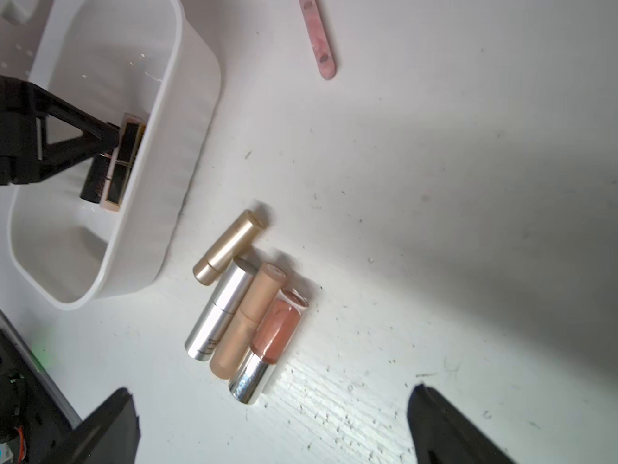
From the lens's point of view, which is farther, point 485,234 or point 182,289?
point 182,289

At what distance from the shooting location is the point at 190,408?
0.243 m

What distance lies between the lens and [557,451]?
0.166 m

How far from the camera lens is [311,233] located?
0.223 meters

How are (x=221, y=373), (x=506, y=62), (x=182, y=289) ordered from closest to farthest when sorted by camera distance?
(x=506, y=62) → (x=221, y=373) → (x=182, y=289)

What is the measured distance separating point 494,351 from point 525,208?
0.237ft

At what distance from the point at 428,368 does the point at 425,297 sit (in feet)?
0.121

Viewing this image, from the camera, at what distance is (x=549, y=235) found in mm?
177

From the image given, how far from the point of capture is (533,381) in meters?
0.172

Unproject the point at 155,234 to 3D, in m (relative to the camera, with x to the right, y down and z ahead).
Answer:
(-0.127, 0.001, 0.244)

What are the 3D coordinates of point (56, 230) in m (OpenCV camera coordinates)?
(-0.259, -0.001, 0.291)

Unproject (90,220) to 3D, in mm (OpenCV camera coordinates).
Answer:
(-238, -12, 312)

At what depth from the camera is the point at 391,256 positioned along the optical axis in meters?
0.203

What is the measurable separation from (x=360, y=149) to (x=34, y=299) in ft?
1.338

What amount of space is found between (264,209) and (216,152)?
7.2 cm

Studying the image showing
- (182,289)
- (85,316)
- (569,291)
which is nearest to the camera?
(569,291)

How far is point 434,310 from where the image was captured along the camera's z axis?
7.52 inches

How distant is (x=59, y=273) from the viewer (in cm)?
25.5

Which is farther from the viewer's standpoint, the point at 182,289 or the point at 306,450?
the point at 182,289

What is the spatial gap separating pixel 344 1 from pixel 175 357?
295mm

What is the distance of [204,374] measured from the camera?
0.793 ft

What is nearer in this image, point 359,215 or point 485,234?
point 485,234

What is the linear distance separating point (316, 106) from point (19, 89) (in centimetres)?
20.5
